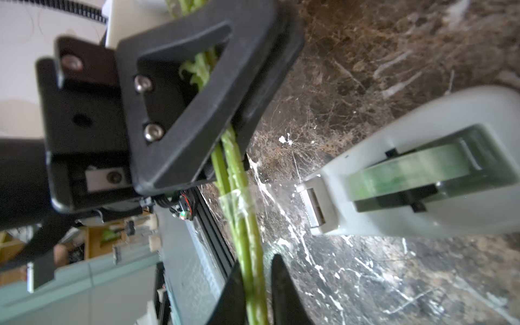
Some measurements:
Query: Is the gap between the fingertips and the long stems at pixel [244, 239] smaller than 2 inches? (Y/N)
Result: Y.
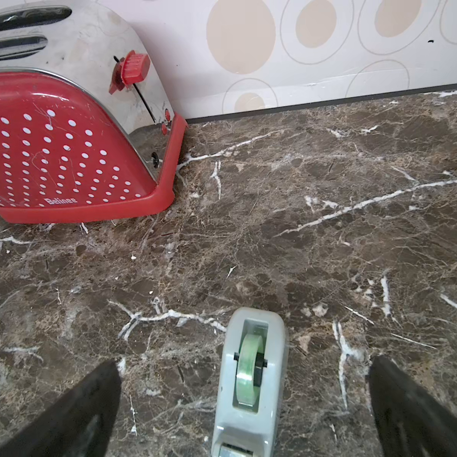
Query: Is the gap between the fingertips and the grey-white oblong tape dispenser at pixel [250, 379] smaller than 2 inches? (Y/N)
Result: N.
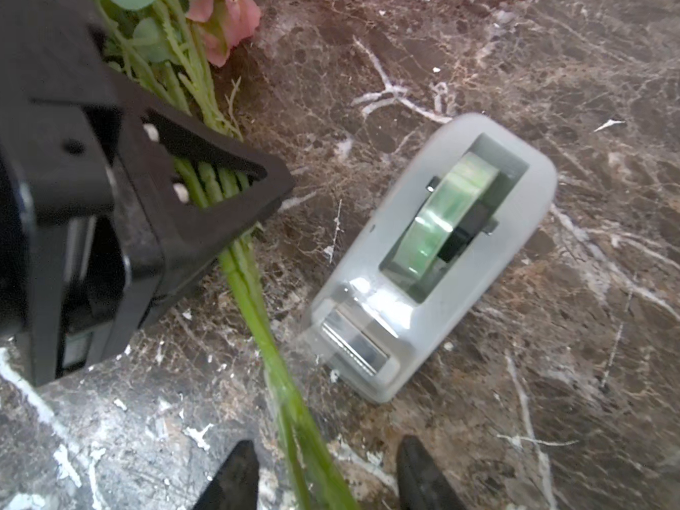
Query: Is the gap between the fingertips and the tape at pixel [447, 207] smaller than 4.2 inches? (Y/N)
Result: Y.
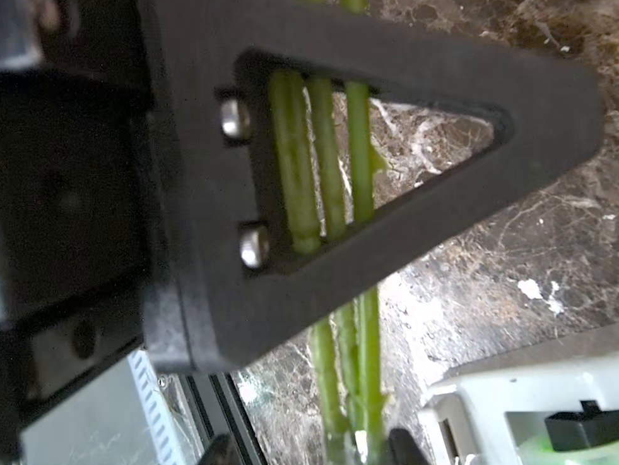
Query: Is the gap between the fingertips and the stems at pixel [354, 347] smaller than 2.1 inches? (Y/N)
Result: Y.
